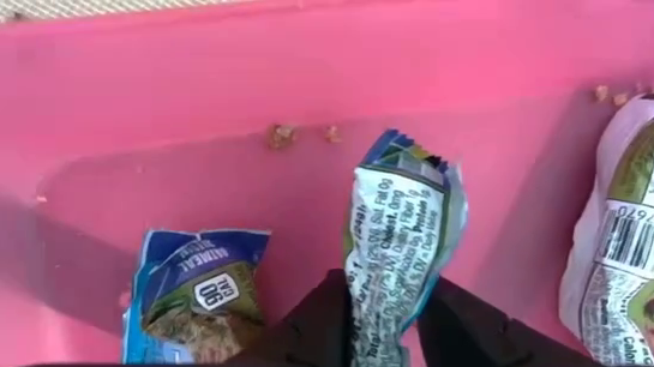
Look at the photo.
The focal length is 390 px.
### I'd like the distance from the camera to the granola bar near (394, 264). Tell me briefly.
From the viewpoint of this photo, the granola bar near (394, 264) is 8.0 cm away.

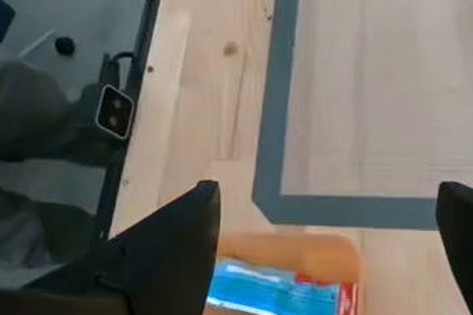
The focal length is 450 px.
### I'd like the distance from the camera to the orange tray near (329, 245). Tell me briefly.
From the viewpoint of this photo, the orange tray near (329, 245) is 35.1 cm away.

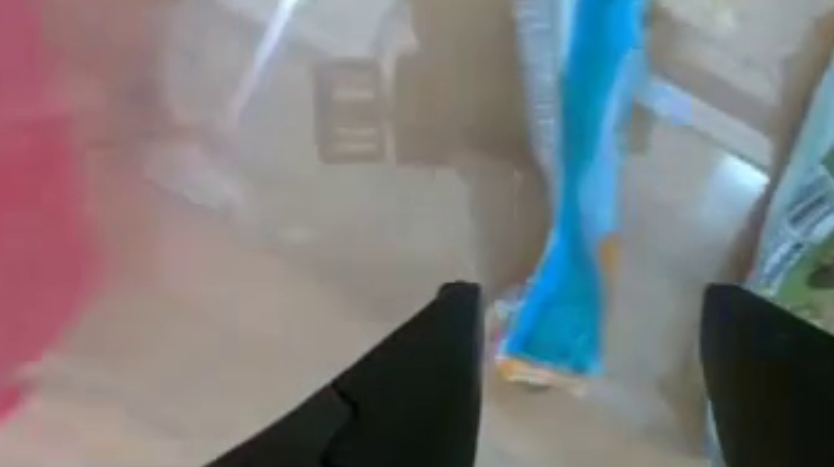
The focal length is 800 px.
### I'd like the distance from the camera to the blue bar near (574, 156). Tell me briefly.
From the viewpoint of this photo, the blue bar near (574, 156) is 20.8 cm away.

